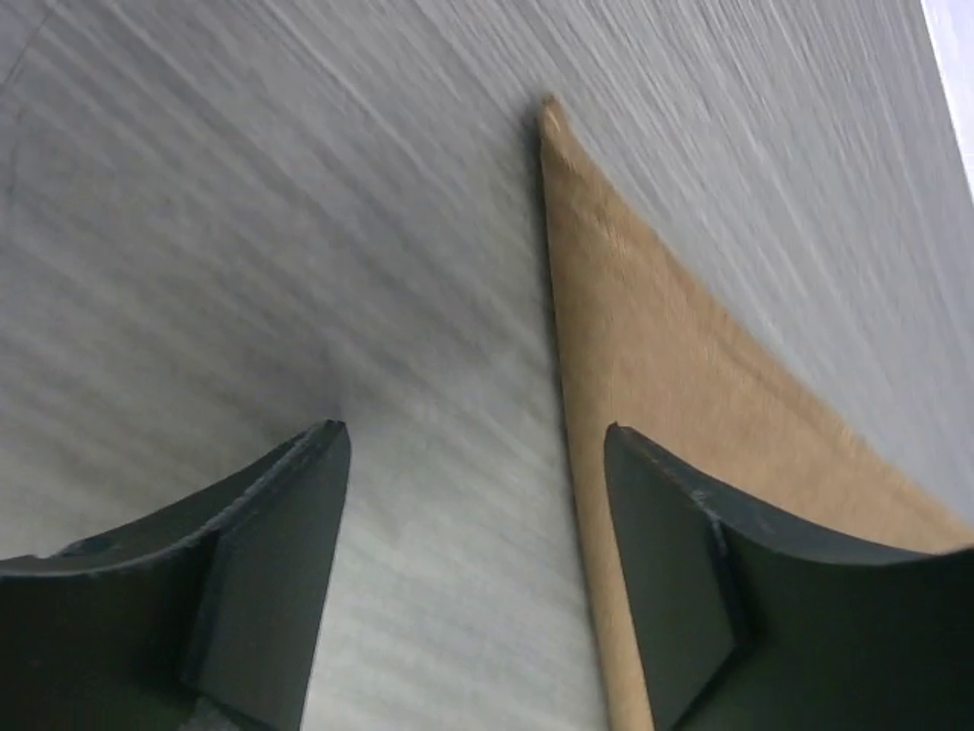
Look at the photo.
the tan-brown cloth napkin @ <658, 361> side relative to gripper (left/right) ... right
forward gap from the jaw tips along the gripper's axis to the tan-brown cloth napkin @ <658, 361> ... 2 in
